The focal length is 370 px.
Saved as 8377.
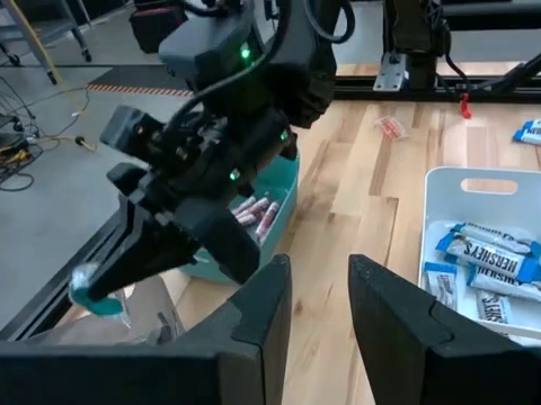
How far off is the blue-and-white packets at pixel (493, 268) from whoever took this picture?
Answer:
About 14.3 inches.
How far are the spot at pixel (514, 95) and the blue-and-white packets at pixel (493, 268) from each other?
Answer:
Looks like 16.1 inches.
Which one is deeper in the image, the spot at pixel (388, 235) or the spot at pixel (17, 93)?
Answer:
The spot at pixel (17, 93) sits farther back.
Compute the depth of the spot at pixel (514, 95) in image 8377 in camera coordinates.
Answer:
Around 24.2 inches.
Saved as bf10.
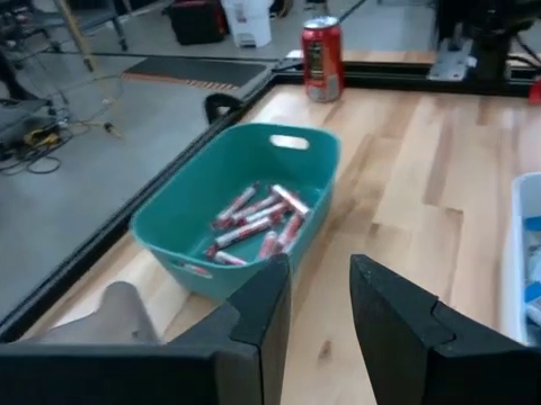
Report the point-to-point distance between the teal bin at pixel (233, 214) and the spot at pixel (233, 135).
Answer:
About 3.7 inches apart.
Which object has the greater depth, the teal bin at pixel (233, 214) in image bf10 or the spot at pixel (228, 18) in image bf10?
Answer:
Farther: the spot at pixel (228, 18) in image bf10
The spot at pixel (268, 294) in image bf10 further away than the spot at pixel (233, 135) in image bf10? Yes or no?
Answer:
No
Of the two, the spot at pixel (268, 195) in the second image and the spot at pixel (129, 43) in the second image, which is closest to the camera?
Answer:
The nearer one is the spot at pixel (268, 195) in the second image.
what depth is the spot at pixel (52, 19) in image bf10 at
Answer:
Its depth is about 177.0 inches.
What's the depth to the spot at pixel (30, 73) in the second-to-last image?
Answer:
Looks like 164.4 inches.
